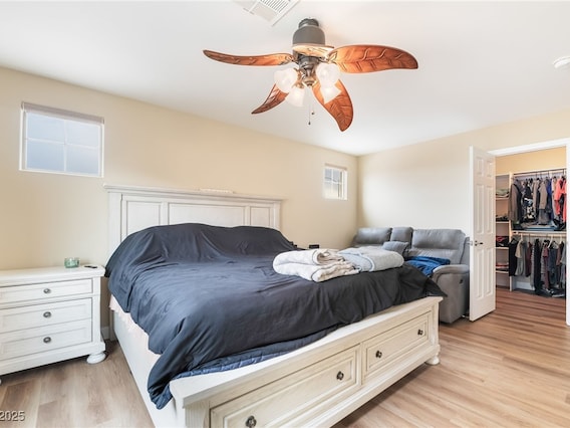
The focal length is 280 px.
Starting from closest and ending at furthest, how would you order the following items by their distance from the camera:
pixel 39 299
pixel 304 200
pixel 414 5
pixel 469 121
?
pixel 414 5 → pixel 39 299 → pixel 469 121 → pixel 304 200

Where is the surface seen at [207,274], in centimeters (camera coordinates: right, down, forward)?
(-52, 41, 191)

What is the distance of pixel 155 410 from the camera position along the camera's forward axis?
4.79 feet

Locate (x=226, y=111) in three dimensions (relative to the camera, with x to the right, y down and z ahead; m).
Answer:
(-0.69, -1.21, 3.33)

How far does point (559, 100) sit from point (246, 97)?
3355 millimetres

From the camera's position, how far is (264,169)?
4.15 meters

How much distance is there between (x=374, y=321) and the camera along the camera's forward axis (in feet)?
5.84

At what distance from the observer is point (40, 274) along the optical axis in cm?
219

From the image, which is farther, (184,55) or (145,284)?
(184,55)

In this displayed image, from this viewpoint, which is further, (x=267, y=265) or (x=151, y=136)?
(x=151, y=136)

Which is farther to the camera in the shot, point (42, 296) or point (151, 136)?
point (151, 136)

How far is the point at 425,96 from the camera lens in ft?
9.49

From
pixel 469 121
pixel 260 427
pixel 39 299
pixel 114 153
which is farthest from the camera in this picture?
pixel 469 121

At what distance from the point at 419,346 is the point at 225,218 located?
2475mm

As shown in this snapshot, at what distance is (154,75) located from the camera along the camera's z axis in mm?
2560

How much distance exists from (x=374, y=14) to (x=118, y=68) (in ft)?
6.92

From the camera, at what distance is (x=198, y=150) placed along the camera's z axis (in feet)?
11.6

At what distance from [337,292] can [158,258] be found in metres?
1.61

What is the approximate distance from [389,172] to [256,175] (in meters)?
2.48

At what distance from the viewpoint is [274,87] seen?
6.93 ft

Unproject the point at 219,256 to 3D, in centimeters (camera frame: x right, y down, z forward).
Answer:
(-65, 42, 282)

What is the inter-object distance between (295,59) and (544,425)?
8.66 feet

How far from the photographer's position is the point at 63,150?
279cm
